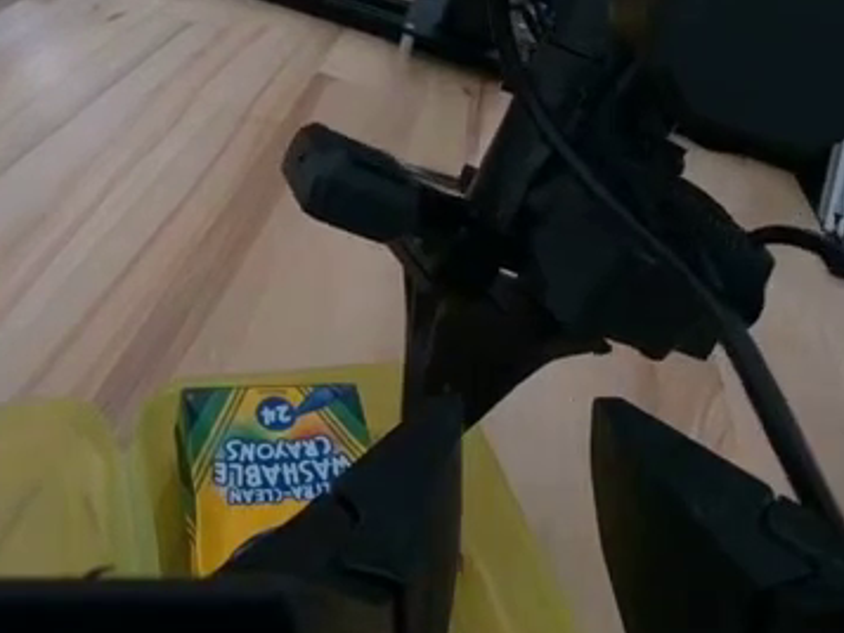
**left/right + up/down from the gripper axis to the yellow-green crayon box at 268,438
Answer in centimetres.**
Go 8.7 centimetres to the left and 9.4 centimetres down.

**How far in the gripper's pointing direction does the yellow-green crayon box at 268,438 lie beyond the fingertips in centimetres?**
About 16.4 centimetres along the axis.

